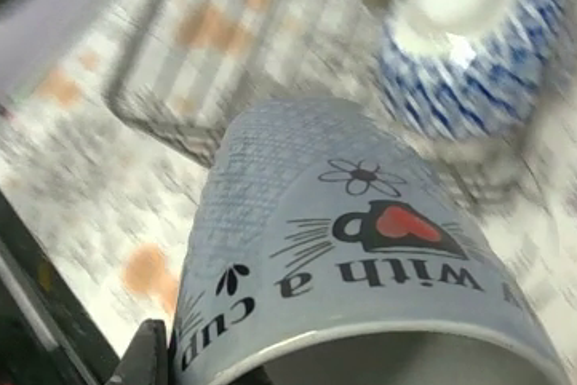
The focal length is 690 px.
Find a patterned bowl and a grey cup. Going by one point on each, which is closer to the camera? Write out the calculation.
Patterned bowl: pixel (475, 27), depth: about 36.3 cm
Grey cup: pixel (352, 291), depth: about 10.4 cm
Depths: 10.4 < 36.3
Closer: grey cup
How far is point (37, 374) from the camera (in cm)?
51.9
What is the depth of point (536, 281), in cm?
37.4
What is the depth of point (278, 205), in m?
0.130
